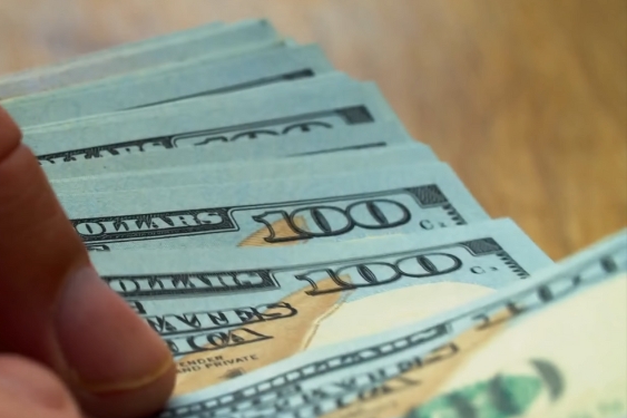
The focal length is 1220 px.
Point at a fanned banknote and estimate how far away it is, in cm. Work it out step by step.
Position in the image: (310, 291)
Edge pixels: (143, 318), (547, 258)
Size in the image = sqrt((547 - 143)^2 + (318 - 258)^2) = 408 px
Actual size ≈ 5.6 cm
Distance from the camera = focal length * actual size / size in the image = 1220 * 5.6 / 408 = 16.7 cm
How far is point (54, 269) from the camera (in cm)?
12.8
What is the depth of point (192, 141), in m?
0.217
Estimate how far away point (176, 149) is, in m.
0.211
